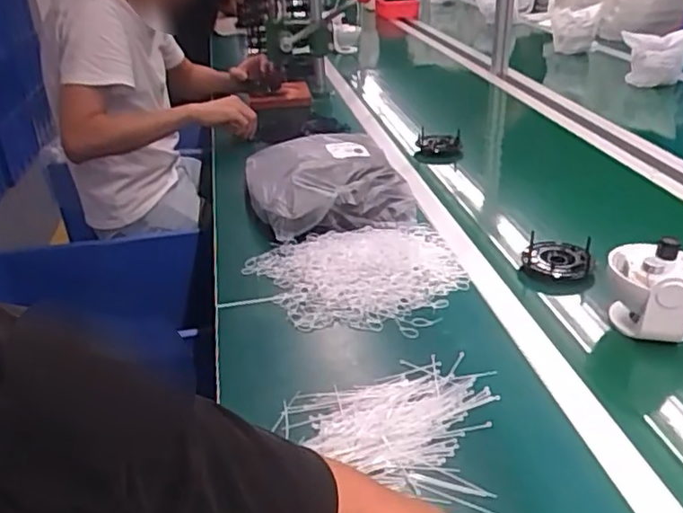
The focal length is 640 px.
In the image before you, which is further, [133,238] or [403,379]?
[133,238]

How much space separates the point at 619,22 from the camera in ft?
7.549

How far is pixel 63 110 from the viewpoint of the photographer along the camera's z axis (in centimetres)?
124.3

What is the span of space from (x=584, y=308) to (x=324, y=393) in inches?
15.02

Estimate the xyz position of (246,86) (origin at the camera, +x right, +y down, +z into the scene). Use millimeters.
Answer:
(-228, -407, 1545)

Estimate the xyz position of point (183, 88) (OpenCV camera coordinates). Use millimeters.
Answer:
(-422, -448, 1721)

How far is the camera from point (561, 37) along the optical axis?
85.73 inches

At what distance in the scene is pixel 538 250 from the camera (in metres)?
0.914

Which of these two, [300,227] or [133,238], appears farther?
[133,238]

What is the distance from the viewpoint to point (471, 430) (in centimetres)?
62.1

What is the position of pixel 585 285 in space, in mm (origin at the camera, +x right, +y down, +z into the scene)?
(328, 39, 849)

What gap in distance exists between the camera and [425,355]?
0.729m

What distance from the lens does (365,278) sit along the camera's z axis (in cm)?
85.9

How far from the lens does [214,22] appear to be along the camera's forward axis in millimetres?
2566

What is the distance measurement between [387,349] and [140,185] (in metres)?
0.935

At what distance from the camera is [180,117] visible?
1.300m

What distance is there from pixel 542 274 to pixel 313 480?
62.7 cm

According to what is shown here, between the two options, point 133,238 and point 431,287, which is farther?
point 133,238

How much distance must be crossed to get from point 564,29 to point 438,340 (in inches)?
69.18

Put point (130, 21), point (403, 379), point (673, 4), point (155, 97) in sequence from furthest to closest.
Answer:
point (673, 4) > point (155, 97) > point (130, 21) > point (403, 379)

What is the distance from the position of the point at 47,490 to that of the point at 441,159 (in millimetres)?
1135

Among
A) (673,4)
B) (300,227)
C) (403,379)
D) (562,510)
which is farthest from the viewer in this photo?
(673,4)

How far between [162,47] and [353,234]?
0.869 meters
